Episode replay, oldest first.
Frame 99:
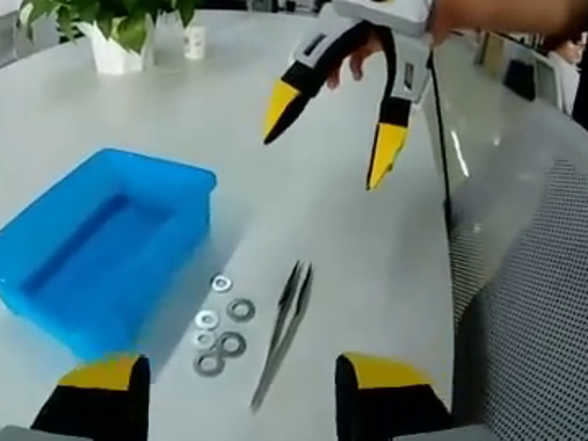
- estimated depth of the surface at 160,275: 8.6 inches
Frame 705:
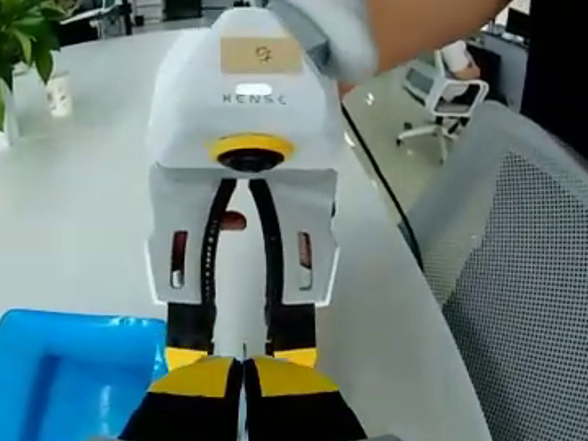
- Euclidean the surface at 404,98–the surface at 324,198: 129.8 inches
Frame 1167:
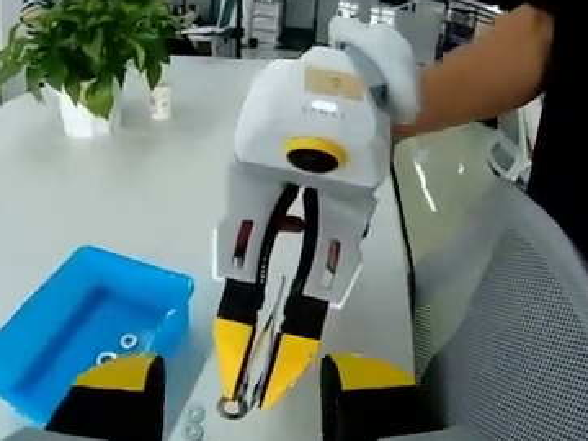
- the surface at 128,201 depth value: 17.5 inches
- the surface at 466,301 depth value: 12.3 inches
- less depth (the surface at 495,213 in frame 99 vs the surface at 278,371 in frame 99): the surface at 278,371 in frame 99
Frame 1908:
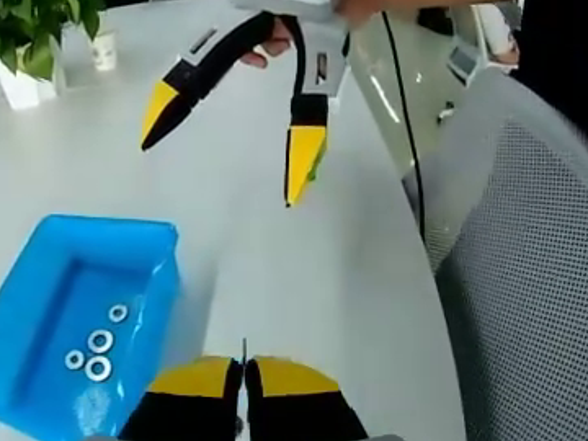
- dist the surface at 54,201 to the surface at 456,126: 17.4 inches
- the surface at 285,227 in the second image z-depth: 6.3 inches
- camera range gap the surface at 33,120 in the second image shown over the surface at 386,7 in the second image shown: 12.9 inches
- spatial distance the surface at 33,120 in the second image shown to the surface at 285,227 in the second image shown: 26.5 inches
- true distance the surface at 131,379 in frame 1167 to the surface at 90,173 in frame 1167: 20.3 inches
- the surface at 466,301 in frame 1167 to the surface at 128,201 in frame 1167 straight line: 17.4 inches
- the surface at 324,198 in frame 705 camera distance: 6.4 inches
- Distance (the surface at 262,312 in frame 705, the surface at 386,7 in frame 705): 9.7 inches
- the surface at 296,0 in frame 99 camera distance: 207.9 inches
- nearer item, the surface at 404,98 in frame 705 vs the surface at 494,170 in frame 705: the surface at 494,170 in frame 705
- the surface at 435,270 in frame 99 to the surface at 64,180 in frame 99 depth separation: 1.9 inches
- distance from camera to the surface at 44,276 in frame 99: 8.5 inches
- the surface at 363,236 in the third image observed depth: 7.6 inches
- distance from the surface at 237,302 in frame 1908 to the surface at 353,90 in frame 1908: 17.0 inches
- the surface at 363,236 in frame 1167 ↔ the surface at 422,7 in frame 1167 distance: 248.8 inches
